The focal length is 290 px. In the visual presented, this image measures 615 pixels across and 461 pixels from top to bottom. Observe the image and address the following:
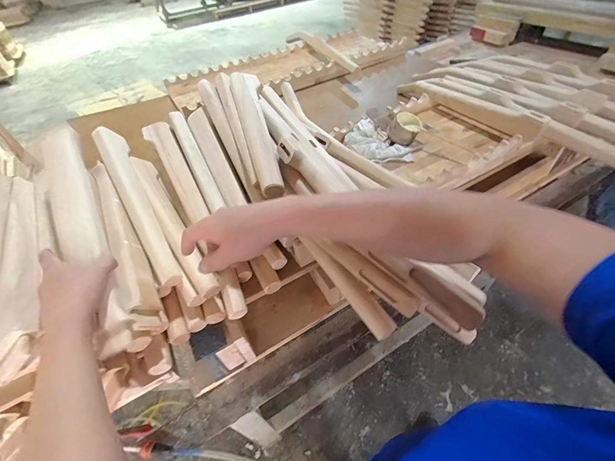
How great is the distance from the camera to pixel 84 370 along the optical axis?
286 mm

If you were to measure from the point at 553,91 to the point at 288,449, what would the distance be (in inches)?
60.10

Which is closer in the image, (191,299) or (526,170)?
(191,299)

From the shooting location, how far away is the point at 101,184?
574 millimetres

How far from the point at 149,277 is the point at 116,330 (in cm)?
13.3

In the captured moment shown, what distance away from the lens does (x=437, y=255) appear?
11.04 inches

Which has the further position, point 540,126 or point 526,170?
point 526,170

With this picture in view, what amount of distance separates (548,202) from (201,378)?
1129mm

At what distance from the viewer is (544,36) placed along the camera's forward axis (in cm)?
180.3

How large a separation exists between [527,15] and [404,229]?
2.36m

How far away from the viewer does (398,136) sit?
81.1 centimetres

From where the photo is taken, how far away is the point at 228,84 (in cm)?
68.4

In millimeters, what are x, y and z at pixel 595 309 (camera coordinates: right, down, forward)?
(195, 54, 197)

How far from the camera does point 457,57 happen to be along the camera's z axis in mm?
1694

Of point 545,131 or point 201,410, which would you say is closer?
point 201,410

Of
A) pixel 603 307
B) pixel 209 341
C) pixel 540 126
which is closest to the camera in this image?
pixel 603 307

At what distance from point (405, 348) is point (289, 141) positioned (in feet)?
3.88

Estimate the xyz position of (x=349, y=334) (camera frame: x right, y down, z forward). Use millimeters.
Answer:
(103, 252, 705)

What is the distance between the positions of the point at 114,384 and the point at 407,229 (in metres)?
0.44

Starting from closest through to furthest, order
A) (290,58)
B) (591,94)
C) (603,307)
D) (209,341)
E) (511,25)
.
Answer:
(603,307) < (209,341) < (591,94) < (290,58) < (511,25)

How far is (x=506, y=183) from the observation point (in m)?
0.91

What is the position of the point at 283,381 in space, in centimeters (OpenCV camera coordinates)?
(-5.3, 32.5, 62.4)

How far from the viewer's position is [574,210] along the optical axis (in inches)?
56.50
